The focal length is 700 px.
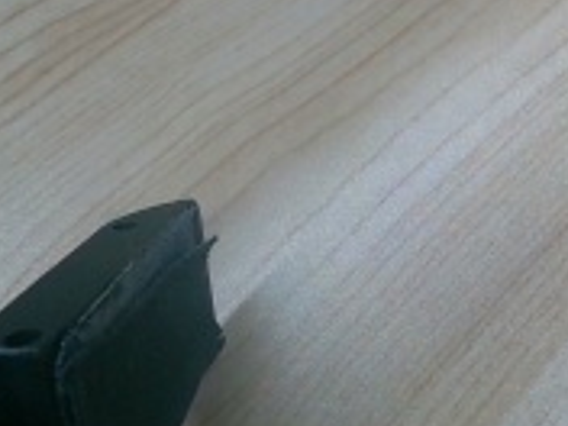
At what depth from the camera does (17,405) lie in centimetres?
7.0

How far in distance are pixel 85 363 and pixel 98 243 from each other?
2.1 centimetres

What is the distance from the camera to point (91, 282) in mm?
80

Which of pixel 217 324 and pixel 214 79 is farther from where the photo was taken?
pixel 214 79

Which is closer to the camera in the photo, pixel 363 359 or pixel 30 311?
pixel 30 311

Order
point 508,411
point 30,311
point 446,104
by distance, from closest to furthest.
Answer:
point 30,311 < point 508,411 < point 446,104

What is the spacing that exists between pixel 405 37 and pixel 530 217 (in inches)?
1.67

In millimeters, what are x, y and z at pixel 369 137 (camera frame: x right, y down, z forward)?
(15, -13, 121)

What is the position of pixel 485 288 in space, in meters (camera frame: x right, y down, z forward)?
(0.031, 0.012, 0.105)

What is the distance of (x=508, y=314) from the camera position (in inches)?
4.03

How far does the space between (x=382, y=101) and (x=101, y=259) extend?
0.06m

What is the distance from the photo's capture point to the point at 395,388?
0.10 meters

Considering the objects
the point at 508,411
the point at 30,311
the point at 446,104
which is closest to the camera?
the point at 30,311

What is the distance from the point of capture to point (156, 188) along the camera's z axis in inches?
4.90

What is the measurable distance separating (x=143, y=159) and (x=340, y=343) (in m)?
0.05

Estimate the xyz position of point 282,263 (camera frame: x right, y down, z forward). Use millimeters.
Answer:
(0, 8, 114)

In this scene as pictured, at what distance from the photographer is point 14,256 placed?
124 mm

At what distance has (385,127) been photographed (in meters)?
0.12

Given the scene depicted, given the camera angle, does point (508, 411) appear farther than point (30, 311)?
Yes

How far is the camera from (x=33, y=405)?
0.07m

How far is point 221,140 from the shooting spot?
126mm

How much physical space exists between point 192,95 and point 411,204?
0.147ft
